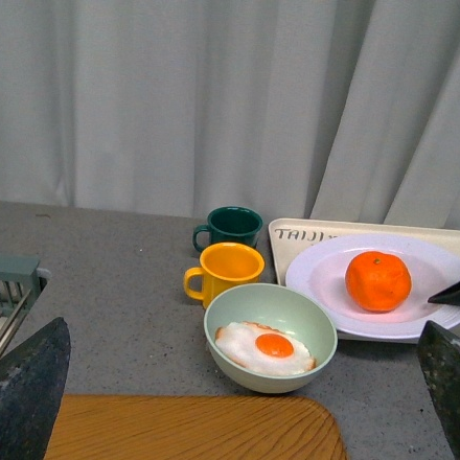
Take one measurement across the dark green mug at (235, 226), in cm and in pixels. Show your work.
Real size ~ 9.5 cm
Endpoints: (193, 230), (261, 225)
Size in pixels = sqrt((261 - 193)**2 + (230 - 225)**2) = 68 px
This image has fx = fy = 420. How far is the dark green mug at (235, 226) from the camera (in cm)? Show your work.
Depth = focal length * real size / size in pixels = 420 * 9.5 / 68 = 58.7 cm
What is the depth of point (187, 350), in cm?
46.3
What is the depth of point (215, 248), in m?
0.52
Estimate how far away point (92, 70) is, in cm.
59.8
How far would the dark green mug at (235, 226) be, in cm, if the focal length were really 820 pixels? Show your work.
Depth = focal length * real size / size in pixels = 820 * 9.5 / 68 = 114.6 cm
